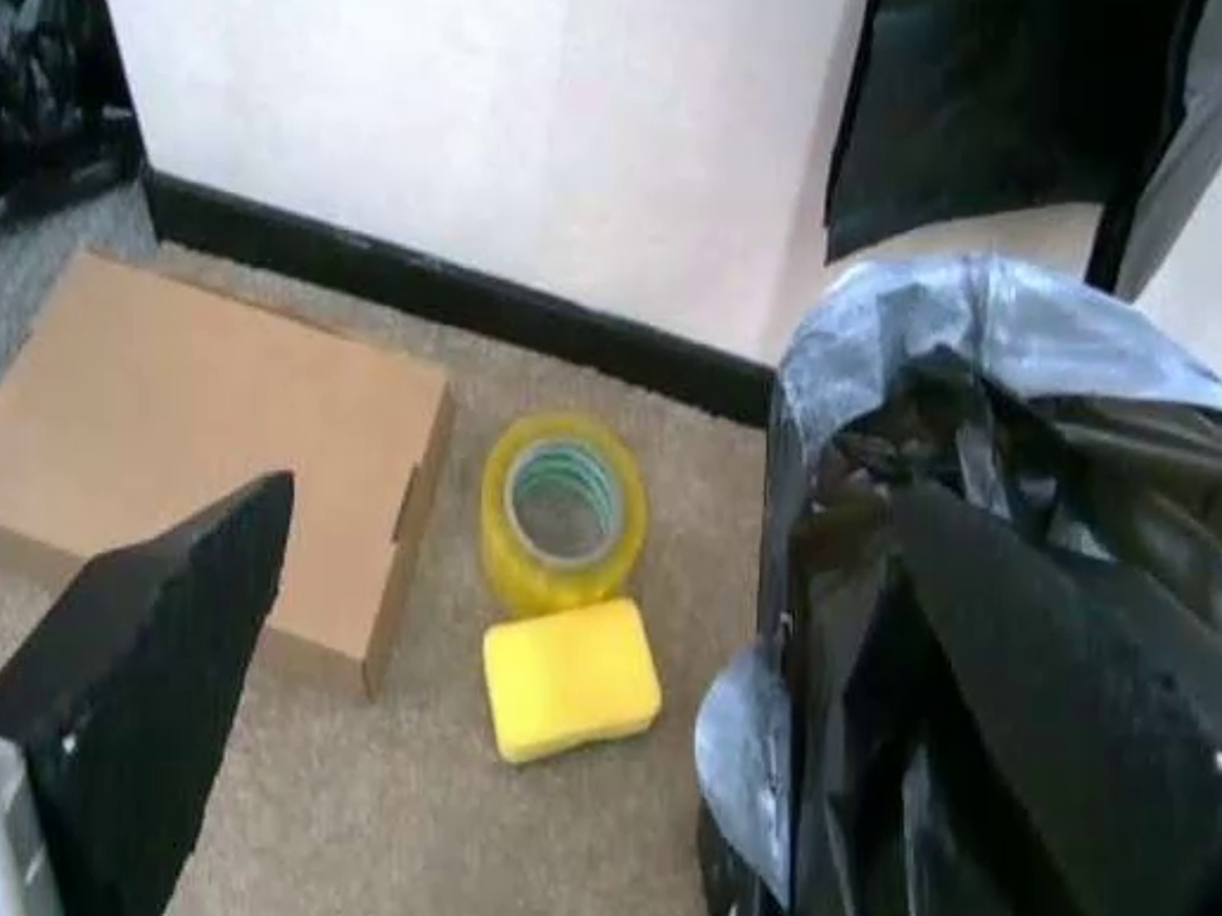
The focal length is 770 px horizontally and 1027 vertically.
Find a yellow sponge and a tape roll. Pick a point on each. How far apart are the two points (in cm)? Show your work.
Yellow sponge: at (573, 679), depth: about 52.0 cm
Tape roll: at (563, 490), depth: about 58.8 cm
Difference across the image: about 9.6 cm
Depth difference = 58.8 - 52.0 = 6.8 cm
Total distance = sqrt(difference across the image^2 + depth difference^2) = sqrt(9.6^2 + 6.8^2) = 11.8 cm
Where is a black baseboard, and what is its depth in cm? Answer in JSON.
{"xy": [198, 217], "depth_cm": 65.6}
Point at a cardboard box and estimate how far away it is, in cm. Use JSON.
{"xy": [157, 390], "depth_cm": 53.4}
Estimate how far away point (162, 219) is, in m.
0.663
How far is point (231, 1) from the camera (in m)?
0.532
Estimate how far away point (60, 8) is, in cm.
68.1
